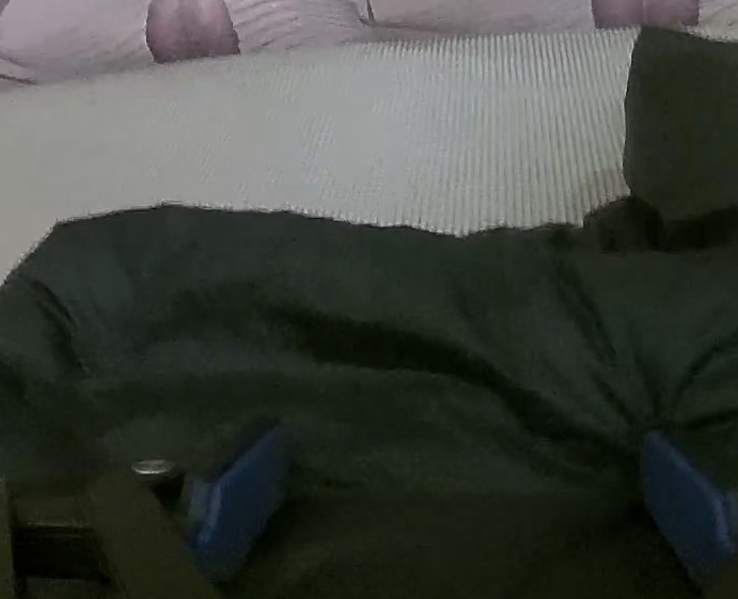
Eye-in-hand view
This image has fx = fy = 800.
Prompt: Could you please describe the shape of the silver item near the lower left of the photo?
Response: Small, round and flat-looking

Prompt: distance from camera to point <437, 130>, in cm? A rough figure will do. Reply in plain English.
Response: The range from the camera to point <437, 130> is 35 centimetres.

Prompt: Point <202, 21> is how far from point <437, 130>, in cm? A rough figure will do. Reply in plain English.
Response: The direct distance between point <437, 130> and point <202, 21> works out to 18 centimetres.

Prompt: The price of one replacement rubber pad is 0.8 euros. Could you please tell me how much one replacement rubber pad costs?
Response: One replacement rubber pad costs 0.8 euros.

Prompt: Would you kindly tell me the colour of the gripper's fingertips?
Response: The gripper's fingertips are blue.

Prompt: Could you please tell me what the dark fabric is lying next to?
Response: The dark fabric is lying next to a pale, finely ribbed surface.

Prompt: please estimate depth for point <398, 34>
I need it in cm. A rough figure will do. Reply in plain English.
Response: The camera depth at point <398, 34> is 42 centimetres.

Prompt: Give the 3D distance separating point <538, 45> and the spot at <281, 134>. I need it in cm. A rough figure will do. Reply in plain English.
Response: Point <538, 45> and the spot at <281, 134> are 14 centimetres apart.

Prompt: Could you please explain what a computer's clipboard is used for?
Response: A clipboard temporarily holds copied or cut content so that it can be pasted elsewhere.

